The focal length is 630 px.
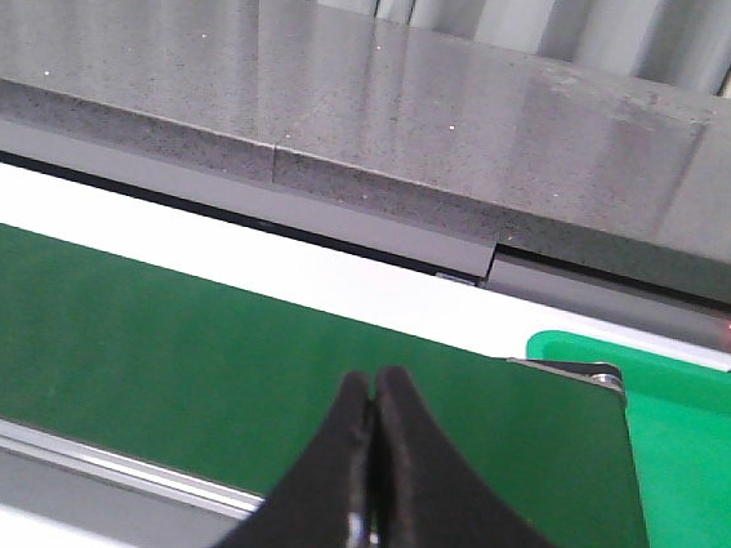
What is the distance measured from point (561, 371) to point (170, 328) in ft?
0.833

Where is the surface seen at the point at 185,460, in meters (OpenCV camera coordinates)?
(-0.090, 0.093, 0.323)

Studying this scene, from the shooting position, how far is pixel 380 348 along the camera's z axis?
414 millimetres

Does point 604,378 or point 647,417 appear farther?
point 647,417

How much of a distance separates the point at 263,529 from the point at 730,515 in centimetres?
46.7

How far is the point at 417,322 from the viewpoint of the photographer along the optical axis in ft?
1.815

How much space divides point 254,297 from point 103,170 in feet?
0.984

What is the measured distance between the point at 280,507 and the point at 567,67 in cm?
106.5

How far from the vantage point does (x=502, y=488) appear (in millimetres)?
340

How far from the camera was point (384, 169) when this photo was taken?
58.0 centimetres

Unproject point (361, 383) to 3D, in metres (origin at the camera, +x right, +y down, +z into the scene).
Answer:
(-0.001, 0.018, 0.106)

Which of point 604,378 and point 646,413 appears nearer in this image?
point 604,378

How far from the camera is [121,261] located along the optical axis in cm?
44.4

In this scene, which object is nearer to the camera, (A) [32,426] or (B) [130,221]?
(A) [32,426]

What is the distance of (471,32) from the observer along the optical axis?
109.1 cm

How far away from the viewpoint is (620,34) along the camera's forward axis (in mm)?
1027

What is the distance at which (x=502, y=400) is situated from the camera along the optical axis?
39.4 centimetres

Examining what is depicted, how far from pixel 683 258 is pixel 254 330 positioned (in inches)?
14.69

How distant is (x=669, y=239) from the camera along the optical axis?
0.558 meters

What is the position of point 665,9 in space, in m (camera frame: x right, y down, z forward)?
(0.476, -0.419, 0.992)

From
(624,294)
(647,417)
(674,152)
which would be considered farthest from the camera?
(674,152)

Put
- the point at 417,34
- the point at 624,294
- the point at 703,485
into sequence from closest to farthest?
the point at 703,485 < the point at 624,294 < the point at 417,34

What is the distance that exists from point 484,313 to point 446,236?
8.1cm
